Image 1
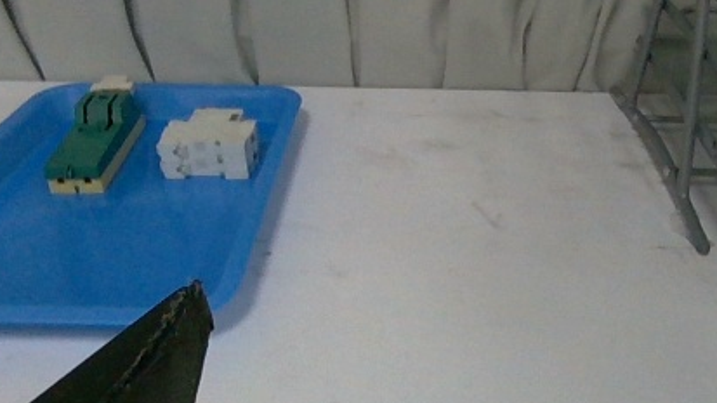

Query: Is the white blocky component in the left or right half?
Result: left
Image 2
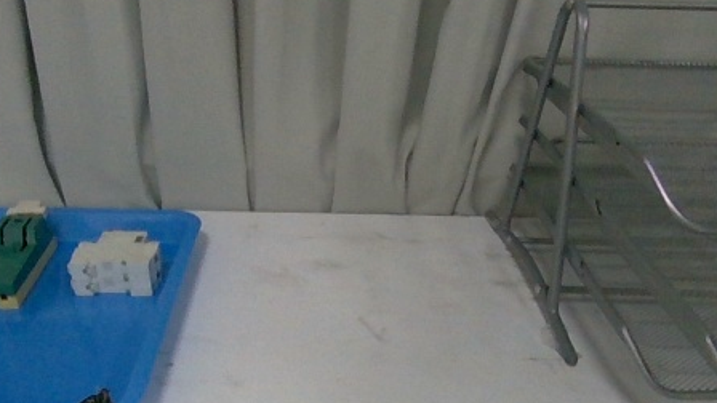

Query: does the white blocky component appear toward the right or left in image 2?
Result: left
